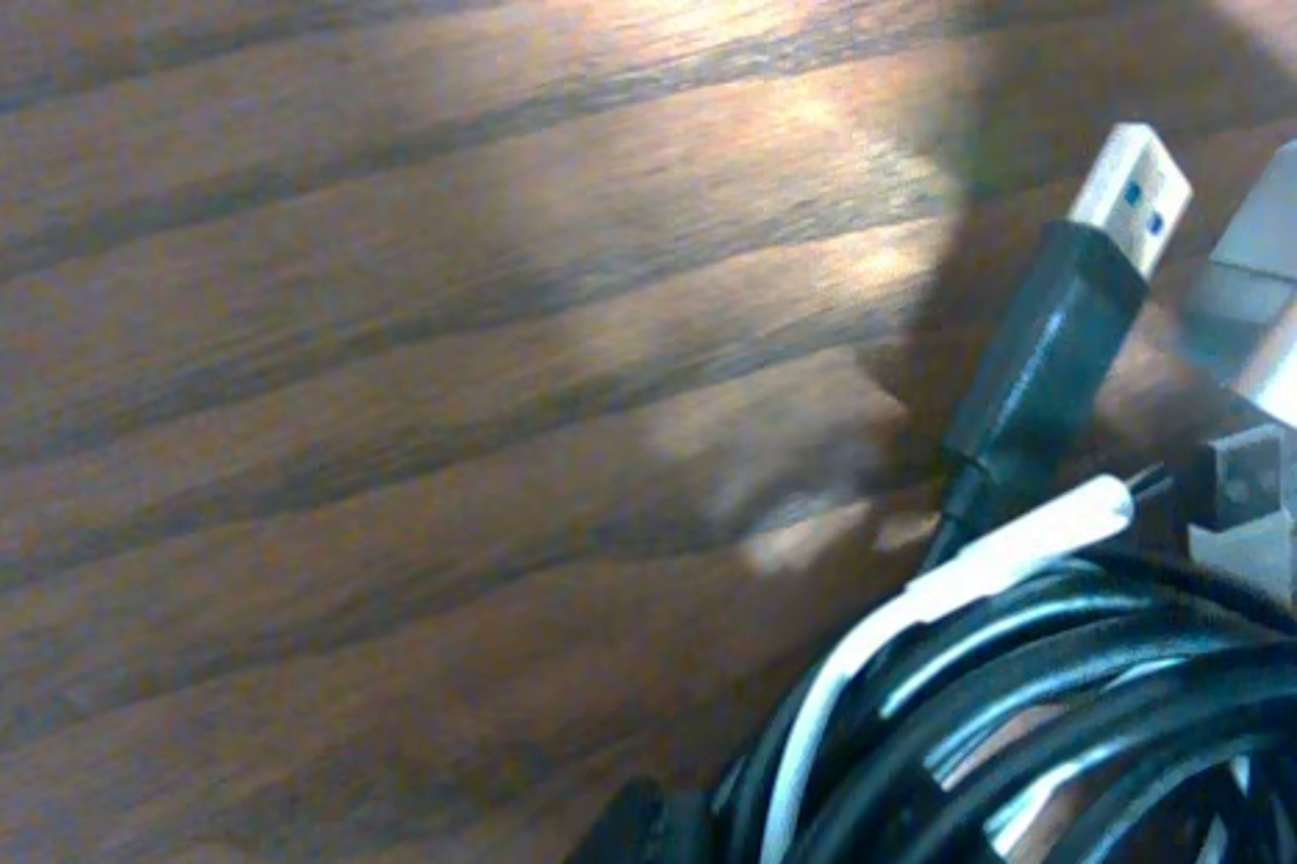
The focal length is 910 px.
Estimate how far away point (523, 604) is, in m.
0.091
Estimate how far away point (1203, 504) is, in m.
0.118
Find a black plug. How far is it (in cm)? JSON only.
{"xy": [1098, 251], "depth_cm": 9.8}
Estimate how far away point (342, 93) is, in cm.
8.1
